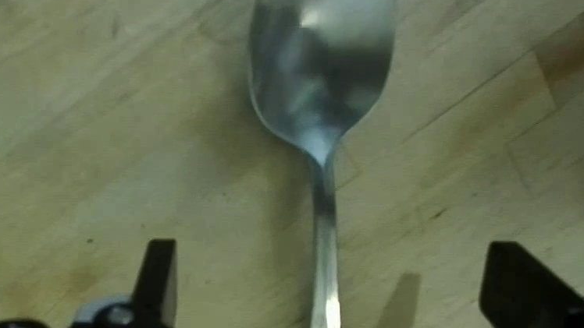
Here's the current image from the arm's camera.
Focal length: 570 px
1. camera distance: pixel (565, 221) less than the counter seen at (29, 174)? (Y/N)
N
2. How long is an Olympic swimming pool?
50 metres
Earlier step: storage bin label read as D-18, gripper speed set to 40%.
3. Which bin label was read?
D-18
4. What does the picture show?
It shows a metal spoon on a wooden surface, with dark gripper fingers at the lower edges.
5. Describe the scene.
A shiny metal spoon lies on a pale wooden surface with visible plank seams, its bowl toward the top of the picture and its handle toward the bottom. Dark gripper parts show at the lower left and lower right. The picture is slightly blurry, and the top of the spoon's bowl is cut off.
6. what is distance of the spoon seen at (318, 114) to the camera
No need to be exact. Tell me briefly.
Maybe 16cm.
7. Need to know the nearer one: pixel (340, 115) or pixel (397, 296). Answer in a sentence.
It looks like pixel (340, 115) is nearer.
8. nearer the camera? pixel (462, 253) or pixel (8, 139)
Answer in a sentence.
Pixel (8, 139) is closer.
